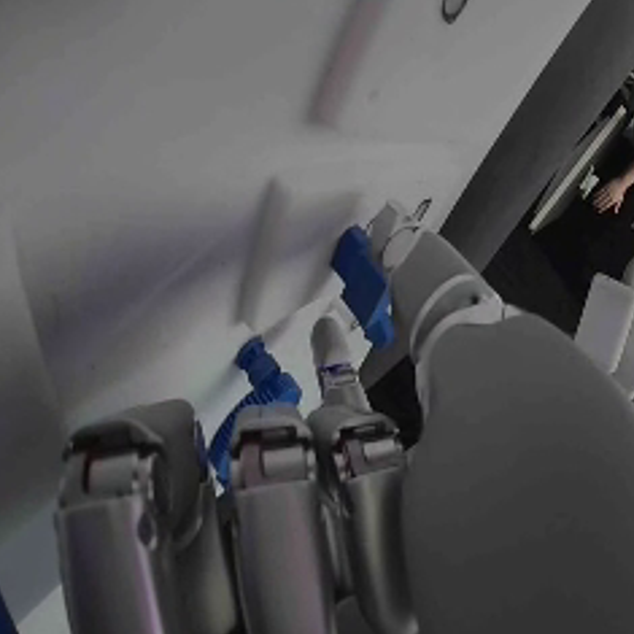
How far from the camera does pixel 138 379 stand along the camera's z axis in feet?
0.361

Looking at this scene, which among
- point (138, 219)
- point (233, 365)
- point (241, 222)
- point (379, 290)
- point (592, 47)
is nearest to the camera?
point (138, 219)

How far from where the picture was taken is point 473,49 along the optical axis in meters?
0.110

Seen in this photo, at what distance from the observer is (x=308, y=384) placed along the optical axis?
261 millimetres

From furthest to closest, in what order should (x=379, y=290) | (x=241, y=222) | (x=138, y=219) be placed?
(x=379, y=290), (x=241, y=222), (x=138, y=219)

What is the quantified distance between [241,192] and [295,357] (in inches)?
4.80

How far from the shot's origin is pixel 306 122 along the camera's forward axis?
0.097 m

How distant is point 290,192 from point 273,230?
0.42 inches

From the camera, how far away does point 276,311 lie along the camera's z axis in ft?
0.463

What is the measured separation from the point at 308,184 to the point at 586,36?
0.243m

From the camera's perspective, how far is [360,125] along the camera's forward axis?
0.337ft

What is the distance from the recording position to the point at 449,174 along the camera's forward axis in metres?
0.179

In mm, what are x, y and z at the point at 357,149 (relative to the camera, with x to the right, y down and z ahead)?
(12, -45, 120)

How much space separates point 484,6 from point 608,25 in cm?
22.4

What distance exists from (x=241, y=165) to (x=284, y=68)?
0.070ft

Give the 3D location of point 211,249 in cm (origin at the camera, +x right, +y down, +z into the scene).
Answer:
(-3.0, -1.5, 10.3)

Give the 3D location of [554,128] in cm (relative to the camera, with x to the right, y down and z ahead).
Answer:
(22.7, -16.5, 29.9)

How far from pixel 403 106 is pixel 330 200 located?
0.112 ft

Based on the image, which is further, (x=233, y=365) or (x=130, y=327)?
(x=233, y=365)

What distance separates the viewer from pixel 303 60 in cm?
8.2

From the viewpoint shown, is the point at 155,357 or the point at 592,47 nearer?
the point at 155,357

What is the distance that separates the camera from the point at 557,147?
36.7 centimetres

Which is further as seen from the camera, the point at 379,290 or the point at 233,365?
the point at 233,365
